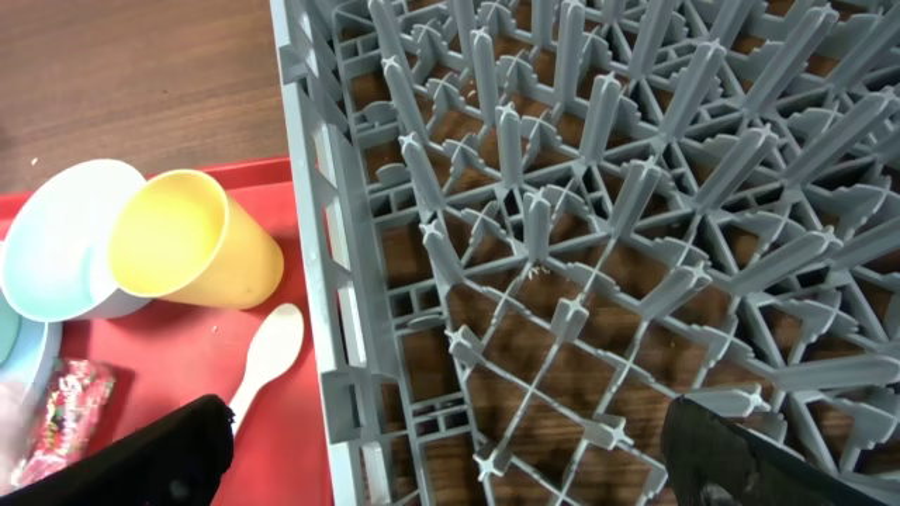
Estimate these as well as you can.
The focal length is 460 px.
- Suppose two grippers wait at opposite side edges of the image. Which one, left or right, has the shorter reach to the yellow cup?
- Left
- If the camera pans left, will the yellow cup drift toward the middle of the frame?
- Yes
